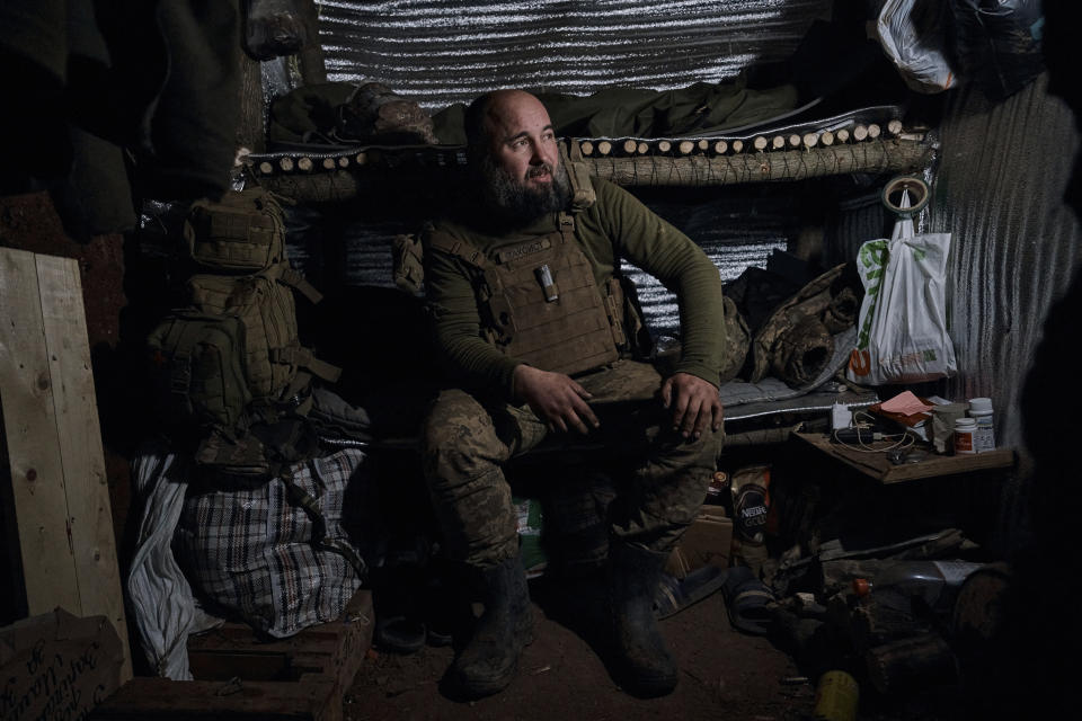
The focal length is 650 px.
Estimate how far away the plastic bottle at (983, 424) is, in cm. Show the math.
Edge pixels: (978, 397), (988, 450)
Actual span ~ 22.6 cm
Span in pixels = sqrt((988 - 978)**2 + (450 - 397)**2) = 54 px
Depth = focal length * actual span / span in pixels = 650 * 22.6 / 54 = 272.0 cm
